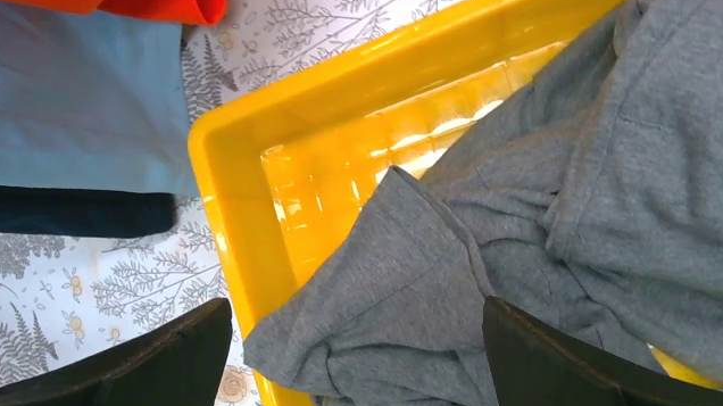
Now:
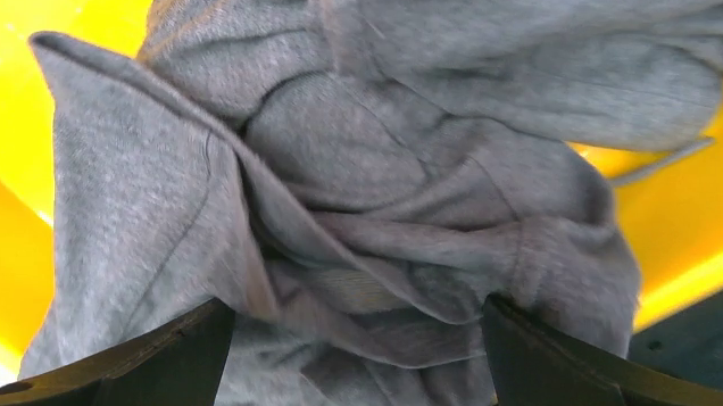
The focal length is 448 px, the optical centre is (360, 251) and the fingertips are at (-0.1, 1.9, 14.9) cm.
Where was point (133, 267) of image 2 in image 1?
[366, 294]
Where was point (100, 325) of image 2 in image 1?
[329, 319]
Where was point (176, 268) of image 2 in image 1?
[385, 307]
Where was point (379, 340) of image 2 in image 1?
out of view
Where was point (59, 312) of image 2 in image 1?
[309, 301]
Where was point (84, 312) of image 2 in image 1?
[322, 307]
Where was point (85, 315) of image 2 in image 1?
[322, 309]
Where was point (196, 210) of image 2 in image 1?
[414, 279]
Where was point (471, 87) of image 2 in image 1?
[606, 286]
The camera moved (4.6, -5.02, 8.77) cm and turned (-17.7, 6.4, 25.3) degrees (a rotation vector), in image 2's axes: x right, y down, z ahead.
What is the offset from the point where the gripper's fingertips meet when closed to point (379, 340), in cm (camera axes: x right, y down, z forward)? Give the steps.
Same point in image 1: out of view, so can't triangulate
Estimated depth ≈ 14.8 cm
Right of the camera = (x - centre x) · depth / focal length = (379 - 360) · 14.8 / 448 = 0.6 cm
Down from the camera = (y - centre y) · depth / focal length = (340 - 251) · 14.8 / 448 = 2.9 cm
From the fingertips = (right, down, depth) - fingertips = (0.6, 2.9, 14.8) - (-0.1, 1.9, 14.9) = (0.7, 1.0, -0.1) cm
If I closed now, would that point be between the fingertips? yes
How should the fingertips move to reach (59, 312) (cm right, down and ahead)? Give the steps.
Same point in image 1: (309, 301)
Lens distortion: small
Corrected for the turn = (309, 301) rotated by (17.7, -6.4, -25.3) degrees = (255, 194)
Parallax in x = 255 - 59 = 196 px
Pixels from centre = 255 - 360 = -105 px
Depth = (focal length · move right - pixels from centre · move ahead) / parallax = (448 · 4.6 - (-105) · 8.77) / 196 = (2060.8 - (-920.85)) / 196 = 2981.65 / 196 = 15.2 cm
Right of the camera ≈ -10.4 cm
Down from the camera ≈ 2.1 cm
From the fingertips = (right, down, depth) - fingertips = (-10.4, 2.1, 15.2) - (-0.1, 1.9, 14.9) = (-10.3, 0.2, 0.3) cm
If I closed now, would that point be between the fingertips? no
